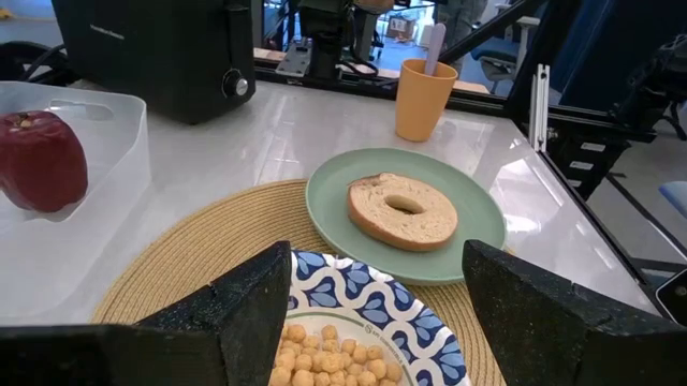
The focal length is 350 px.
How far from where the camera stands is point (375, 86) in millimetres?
632

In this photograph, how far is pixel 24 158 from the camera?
26.3 centimetres

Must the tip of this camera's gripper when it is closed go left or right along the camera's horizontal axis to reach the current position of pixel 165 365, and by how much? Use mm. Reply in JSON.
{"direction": "left", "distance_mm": 34}

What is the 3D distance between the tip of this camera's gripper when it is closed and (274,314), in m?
0.038

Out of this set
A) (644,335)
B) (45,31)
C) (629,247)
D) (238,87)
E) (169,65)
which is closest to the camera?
(644,335)

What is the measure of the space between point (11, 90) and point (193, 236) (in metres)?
0.242

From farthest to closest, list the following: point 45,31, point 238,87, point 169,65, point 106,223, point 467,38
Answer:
point 45,31 > point 467,38 > point 238,87 > point 169,65 > point 106,223

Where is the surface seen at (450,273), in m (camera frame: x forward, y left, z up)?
(0.300, -0.089, -0.067)

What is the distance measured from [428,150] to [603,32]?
3013 mm

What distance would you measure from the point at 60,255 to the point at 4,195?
0.462ft

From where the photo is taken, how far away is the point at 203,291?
72 mm

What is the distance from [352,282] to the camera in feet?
0.820

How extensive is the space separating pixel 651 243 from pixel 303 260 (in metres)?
2.327

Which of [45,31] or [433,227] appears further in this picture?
[45,31]

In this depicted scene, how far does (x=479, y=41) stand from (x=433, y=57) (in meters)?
0.140

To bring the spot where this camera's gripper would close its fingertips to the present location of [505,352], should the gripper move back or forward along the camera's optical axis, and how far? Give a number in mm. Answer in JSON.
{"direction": "back", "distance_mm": 25}

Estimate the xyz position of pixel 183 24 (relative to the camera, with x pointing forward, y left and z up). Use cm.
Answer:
(38.1, 18.2, 19.1)

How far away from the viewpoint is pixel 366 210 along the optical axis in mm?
329

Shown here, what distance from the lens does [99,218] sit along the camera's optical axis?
274mm

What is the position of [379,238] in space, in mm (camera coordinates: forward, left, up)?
(323, -30, -39)

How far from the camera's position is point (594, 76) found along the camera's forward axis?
274.3cm

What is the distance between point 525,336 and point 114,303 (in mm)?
276

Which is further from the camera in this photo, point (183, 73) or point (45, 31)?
point (45, 31)

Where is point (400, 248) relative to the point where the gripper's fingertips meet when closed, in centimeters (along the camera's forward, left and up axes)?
(20.9, -3.9, -2.9)

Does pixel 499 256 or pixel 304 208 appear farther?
pixel 304 208

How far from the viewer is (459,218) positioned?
0.367 meters

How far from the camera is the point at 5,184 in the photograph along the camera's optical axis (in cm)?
27.4
